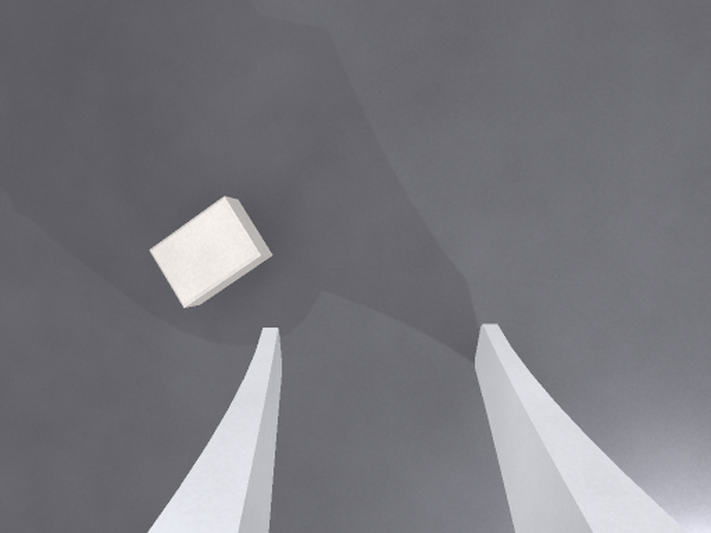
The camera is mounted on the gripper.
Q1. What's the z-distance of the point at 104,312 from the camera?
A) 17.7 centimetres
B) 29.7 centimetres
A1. A

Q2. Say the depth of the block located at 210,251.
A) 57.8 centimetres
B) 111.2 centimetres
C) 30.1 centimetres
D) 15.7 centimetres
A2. D

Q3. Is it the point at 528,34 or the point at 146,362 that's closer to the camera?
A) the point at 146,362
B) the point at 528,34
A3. B

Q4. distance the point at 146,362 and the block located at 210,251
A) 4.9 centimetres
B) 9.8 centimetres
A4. A

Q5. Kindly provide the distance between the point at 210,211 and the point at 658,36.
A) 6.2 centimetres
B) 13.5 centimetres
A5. B

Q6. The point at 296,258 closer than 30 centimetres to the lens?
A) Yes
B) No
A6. A

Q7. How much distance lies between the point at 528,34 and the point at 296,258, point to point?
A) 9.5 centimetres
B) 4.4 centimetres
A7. A

